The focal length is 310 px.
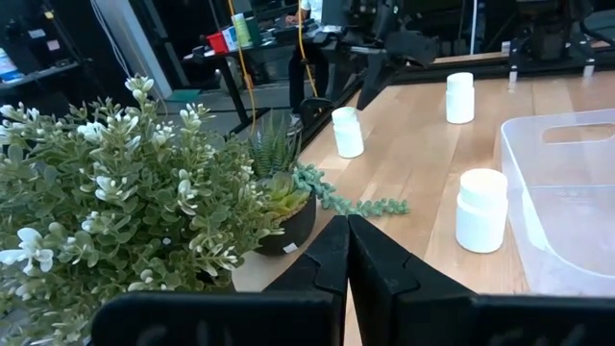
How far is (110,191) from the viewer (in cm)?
14.5

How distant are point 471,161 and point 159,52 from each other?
4.659m

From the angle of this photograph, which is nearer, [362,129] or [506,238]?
[506,238]

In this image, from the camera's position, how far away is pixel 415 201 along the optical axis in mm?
366

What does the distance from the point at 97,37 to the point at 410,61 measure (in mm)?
3972

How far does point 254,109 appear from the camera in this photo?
310.1cm

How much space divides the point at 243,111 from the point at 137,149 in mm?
3043

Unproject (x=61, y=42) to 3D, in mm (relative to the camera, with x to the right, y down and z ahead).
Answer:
(-2334, -1249, 2879)

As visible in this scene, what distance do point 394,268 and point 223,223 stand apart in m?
0.136

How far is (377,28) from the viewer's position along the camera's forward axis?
406 millimetres

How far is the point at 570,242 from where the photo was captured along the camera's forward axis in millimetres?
271

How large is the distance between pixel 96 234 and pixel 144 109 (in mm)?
88

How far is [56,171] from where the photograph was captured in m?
0.173

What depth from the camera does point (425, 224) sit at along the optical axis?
1.085ft

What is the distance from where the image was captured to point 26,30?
2682 mm

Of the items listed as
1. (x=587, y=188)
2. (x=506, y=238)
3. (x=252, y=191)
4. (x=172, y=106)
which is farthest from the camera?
(x=172, y=106)

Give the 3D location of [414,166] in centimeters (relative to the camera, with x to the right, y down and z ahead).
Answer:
(14.3, -1.3, 42.5)

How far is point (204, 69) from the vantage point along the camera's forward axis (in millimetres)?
4324

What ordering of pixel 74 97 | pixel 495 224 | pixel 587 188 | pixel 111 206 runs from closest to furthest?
pixel 111 206 < pixel 495 224 < pixel 587 188 < pixel 74 97

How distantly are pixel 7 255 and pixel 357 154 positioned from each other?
0.415 metres

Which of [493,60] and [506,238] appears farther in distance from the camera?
[493,60]

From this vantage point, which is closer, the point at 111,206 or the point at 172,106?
the point at 111,206

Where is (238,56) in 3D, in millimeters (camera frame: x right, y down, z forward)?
(-540, -906, 2343)
